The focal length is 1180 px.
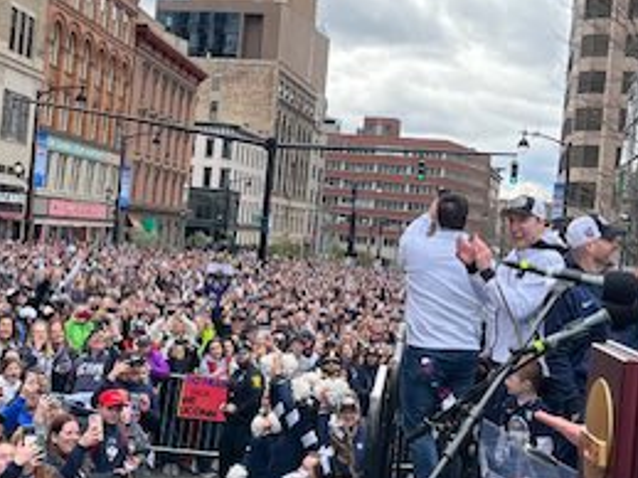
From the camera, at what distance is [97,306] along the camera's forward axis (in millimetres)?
19983

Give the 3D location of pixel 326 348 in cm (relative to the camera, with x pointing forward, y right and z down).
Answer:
(1867, 11, 174)

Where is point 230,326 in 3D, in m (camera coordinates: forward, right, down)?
(21.99, -1.66, 1.64)

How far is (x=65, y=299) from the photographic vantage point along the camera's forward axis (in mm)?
21710

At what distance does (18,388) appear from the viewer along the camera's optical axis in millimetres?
11522

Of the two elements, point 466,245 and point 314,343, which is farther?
point 314,343

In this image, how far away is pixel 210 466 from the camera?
56.8 ft

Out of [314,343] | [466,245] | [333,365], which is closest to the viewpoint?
[466,245]

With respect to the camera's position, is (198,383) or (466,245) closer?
(466,245)

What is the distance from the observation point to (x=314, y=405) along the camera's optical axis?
13172 mm

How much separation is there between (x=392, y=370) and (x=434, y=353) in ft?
6.10

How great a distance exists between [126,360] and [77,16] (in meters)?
55.3

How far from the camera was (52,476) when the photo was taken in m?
8.43

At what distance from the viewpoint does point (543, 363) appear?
7334 mm

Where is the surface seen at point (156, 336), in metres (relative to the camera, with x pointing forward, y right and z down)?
(18.71, -2.59, 1.55)

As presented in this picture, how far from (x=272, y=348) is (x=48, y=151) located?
48649 mm

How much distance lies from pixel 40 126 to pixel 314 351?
4563cm

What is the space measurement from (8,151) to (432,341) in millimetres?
51651

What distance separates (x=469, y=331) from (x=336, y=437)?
3.31 m

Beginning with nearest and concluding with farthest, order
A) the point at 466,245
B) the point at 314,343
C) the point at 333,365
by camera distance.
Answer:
the point at 466,245, the point at 333,365, the point at 314,343

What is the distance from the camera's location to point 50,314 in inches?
706

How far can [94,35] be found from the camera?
232 feet
